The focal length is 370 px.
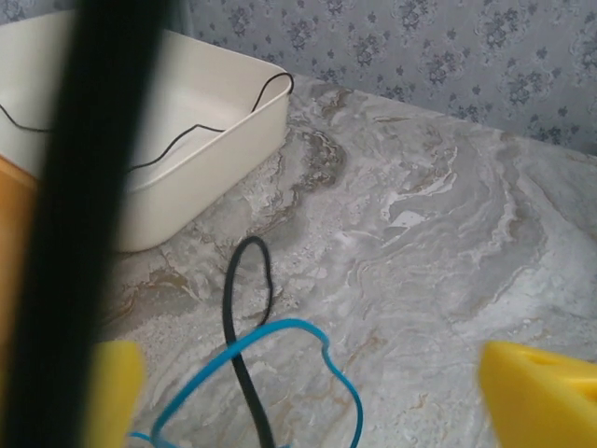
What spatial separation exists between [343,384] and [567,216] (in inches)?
11.67

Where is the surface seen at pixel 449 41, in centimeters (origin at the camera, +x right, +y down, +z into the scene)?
(20.4, -25.5, 50.6)

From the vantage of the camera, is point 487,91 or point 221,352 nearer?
point 221,352

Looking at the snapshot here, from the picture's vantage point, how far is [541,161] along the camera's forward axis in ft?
1.42

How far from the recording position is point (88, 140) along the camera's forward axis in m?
0.41

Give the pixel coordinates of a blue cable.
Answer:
(284,323)

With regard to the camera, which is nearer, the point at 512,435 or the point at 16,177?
the point at 512,435

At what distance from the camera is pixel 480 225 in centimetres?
35.3

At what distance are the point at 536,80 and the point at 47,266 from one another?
1.968 feet

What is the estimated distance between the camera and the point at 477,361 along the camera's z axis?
257 millimetres

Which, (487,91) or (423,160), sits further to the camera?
(487,91)

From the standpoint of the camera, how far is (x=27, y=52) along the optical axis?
0.46 meters

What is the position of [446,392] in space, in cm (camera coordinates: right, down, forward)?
(9.5, 11.2, 24.1)

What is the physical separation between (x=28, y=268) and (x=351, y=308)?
0.26 metres

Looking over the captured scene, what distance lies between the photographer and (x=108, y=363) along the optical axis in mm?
82

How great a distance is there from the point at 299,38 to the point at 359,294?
1.563 ft

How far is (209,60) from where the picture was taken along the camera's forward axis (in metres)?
0.43

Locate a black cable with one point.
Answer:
(229, 307)

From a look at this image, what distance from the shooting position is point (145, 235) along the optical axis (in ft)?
0.95
